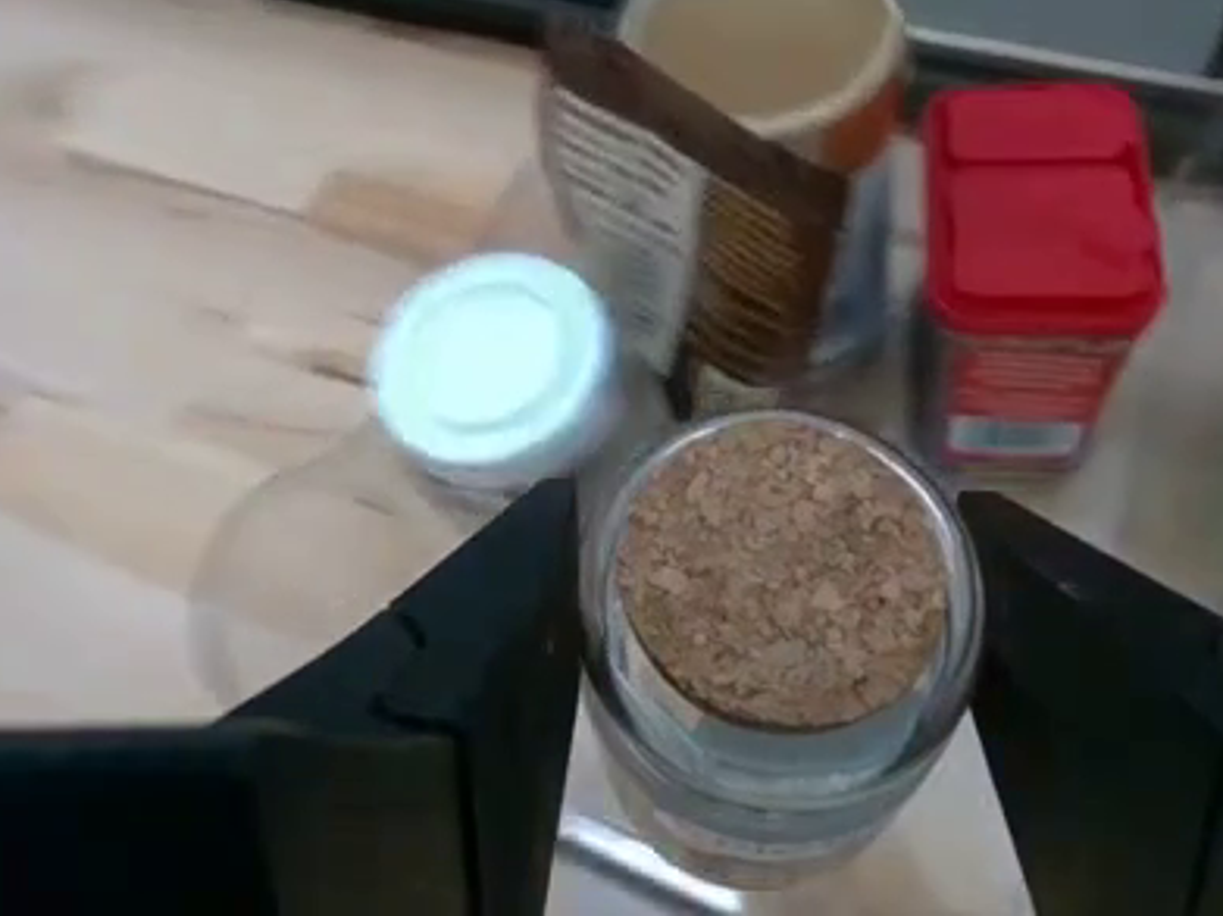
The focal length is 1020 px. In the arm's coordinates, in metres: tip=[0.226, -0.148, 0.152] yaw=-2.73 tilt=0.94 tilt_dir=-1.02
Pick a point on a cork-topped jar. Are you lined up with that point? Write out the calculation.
Cork-topped jar: at (780, 611)
Going straight down, the gripper lands at: (780, 532)
Error right in the picture ~ 0.001 m
Error up in the picture ~ -0.012 m
Picture right, in the arm's axes = (cos(yaw), sin(yaw)) = (cos(-2.73), sin(-2.73)) = (-0.916, -0.400)
Picture up, in the arm's axes = (-sin(yaw), cos(yaw)) = (0.400, -0.916)
Move = error right * picture right + error up * picture up = 0.001 * (-0.916, -0.400) + (-0.012) * (0.400, -0.916) = (-0.006, 0.011) m
New position = tip + move = (0.226, -0.148) + (-0.006, 0.011) = (0.220, -0.137) m
Length of the move = sqrt((-0.006)**2 + 0.011**2) = 0.013 m
Lined up (within 0.02 m)? 0.013 < 0.02, so yes
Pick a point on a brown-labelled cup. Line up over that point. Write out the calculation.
Brown-labelled cup: at (774, 32)
Going straight down, the gripper lands at: (780, 532)
Error right in the picture ~ 0.000 m
Error up in the picture ~ 0.129 m
Picture right, in the arm's axes = (cos(yaw), sin(yaw)) = (cos(-2.73), sin(-2.73)) = (-0.916, -0.400)
Picture up, in the arm's axes = (-sin(yaw), cos(yaw)) = (0.400, -0.916)
Move = error right * picture right + error up * picture up = 0.000 * (-0.916, -0.400) + 0.129 * (0.400, -0.916) = (0.052, -0.118) m
New position = tip + move = (0.226, -0.148) + (0.052, -0.118) = (0.278, -0.266) m
Length of the move = sqrt(0.052**2 + (-0.118)**2) = 0.129 m
Lined up to begin with (within 0.02 m)? 0.129 >= 0.02, so no
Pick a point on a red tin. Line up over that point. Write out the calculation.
Red tin: at (1036, 261)
Going straight down, the gripper lands at: (780, 532)
Error right in the picture ~ 0.051 m
Error up in the picture ~ 0.089 m
Picture right, in the arm's axes = (cos(yaw), sin(yaw)) = (cos(-2.73), sin(-2.73)) = (-0.916, -0.400)
Picture up, in the arm's axes = (-sin(yaw), cos(yaw)) = (0.400, -0.916)
Move = error right * picture right + error up * picture up = 0.051 * (-0.916, -0.400) + 0.089 * (0.400, -0.916) = (-0.011, -0.102) m
New position = tip + move = (0.226, -0.148) + (-0.011, -0.102) = (0.215, -0.250) m
Length of the move = sqrt((-0.011)**2 + (-0.102)**2) = 0.103 m
Lined up to begin with (within 0.02 m)? 0.103 >= 0.02, so no
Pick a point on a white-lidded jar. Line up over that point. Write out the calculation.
White-lidded jar: at (489, 370)
Going straight down, the gripper lands at: (780, 532)
Error right in the picture ~ -0.055 m
Error up in the picture ~ 0.056 m
Picture right, in the arm's axes = (cos(yaw), sin(yaw)) = (cos(-2.73), sin(-2.73)) = (-0.916, -0.400)
Picture up, in the arm's axes = (-sin(yaw), cos(yaw)) = (0.400, -0.916)
Move = error right * picture right + error up * picture up = -0.055 * (-0.916, -0.400) + 0.056 * (0.400, -0.916) = (0.073, -0.029) m
New position = tip + move = (0.226, -0.148) + (0.073, -0.029) = (0.299, -0.177) m
Length of the move = sqrt(0.073**2 + (-0.029)**2) = 0.079 m
Lined up to begin with (within 0.02 m)? 0.079 >= 0.02, so no
